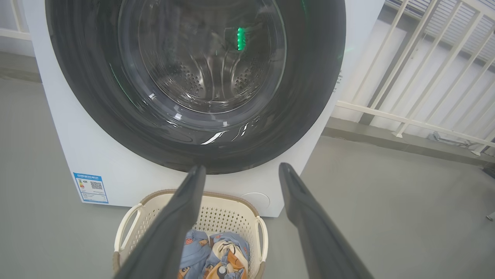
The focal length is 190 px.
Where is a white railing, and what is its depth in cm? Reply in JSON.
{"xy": [411, 95], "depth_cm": 142.2}
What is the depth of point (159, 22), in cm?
33.0
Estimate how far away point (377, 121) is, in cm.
163.6
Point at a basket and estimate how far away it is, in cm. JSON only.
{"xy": [227, 214], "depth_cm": 53.4}
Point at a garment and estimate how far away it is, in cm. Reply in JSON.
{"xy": [227, 262], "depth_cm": 41.7}
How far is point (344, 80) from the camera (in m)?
0.395
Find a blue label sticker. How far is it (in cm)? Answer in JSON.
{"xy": [90, 182], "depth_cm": 47.5}
